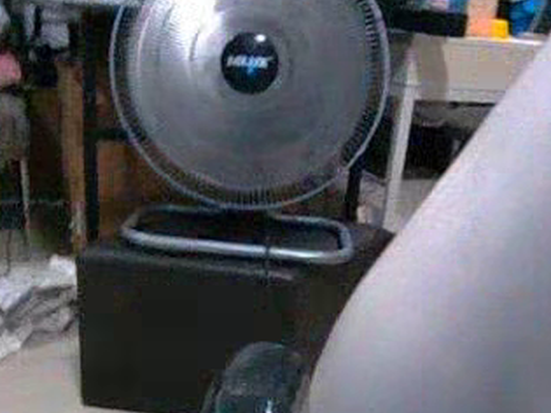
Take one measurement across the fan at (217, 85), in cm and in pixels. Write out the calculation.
True span ≈ 40.4 cm
Endpoints: (113, 77), (383, 99)
Span in pixels = √((383 - 113)² + (99 - 77)²) = 271 px
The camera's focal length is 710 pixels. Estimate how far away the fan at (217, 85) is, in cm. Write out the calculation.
Depth = focal length · true span / span in pixels = 710 · 40.4 / 271 = 105.8 cm
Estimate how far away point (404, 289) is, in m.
0.061
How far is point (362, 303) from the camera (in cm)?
6.4
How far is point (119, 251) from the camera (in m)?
1.081
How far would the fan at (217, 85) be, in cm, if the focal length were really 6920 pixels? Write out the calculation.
Depth = focal length · true span / span in pixels = 6920 · 40.4 / 271 = 1031.6 cm
